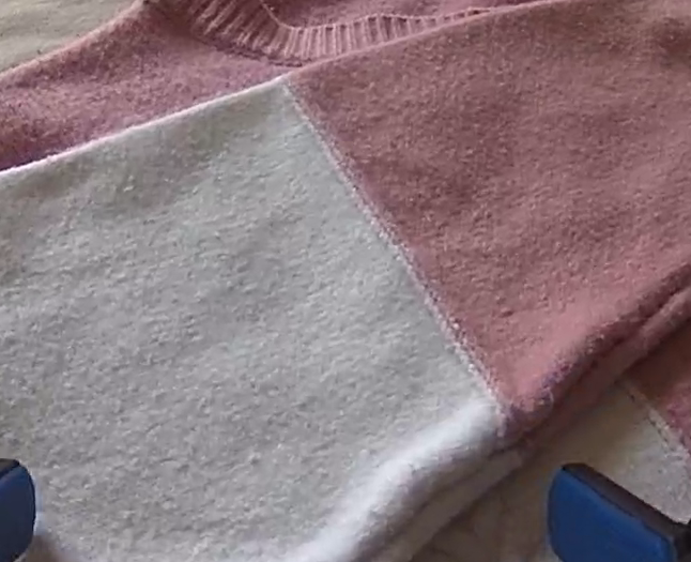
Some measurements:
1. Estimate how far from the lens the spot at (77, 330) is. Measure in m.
About 0.169 m
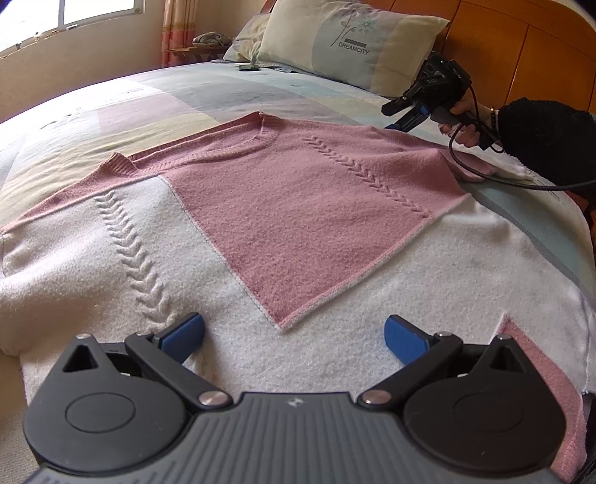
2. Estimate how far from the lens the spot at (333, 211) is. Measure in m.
About 0.225 m
